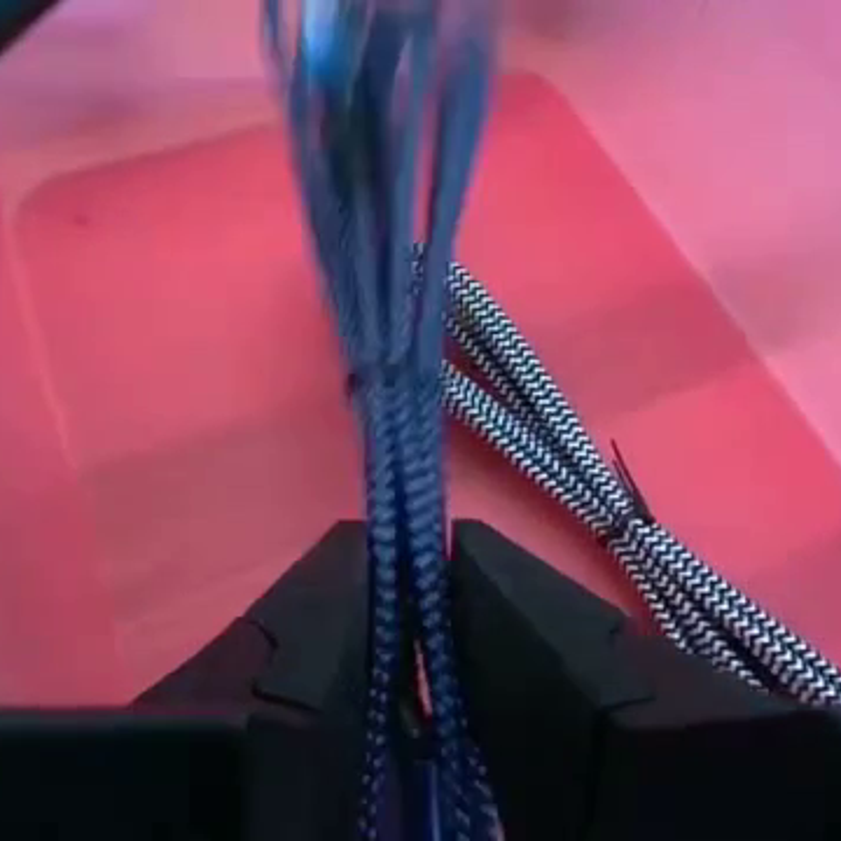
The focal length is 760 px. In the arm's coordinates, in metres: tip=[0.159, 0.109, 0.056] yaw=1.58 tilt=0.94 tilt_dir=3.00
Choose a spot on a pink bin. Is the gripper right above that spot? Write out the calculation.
Pink bin: pixel (776, 253)
Where the gripper would land: (413, 559)
Gap right in the image ~ 0.124 m
Gap up in the image ~ 0.117 m
Image right, in the arm's axes = (cos(yaw), sin(yaw)) = (cos(1.58), sin(1.58)) = (-0.009, 1.000)
Image up, in the arm's axes = (-sin(yaw), cos(yaw)) = (-1.000, -0.009)
Move = gap right * image right + gap up * image up = 0.124 * (-0.009, 1.000) + 0.117 * (-1.000, -0.009) = (-0.118, 0.123) m
Target = tip + move = (0.159, 0.109) + (-0.118, 0.123) = (0.041, 0.232) m
Length of the move = sqrt((-0.118)**2 + 0.123**2) = 0.170 m
Lined up (within 0.02 m)? 0.170 >= 0.02, so no
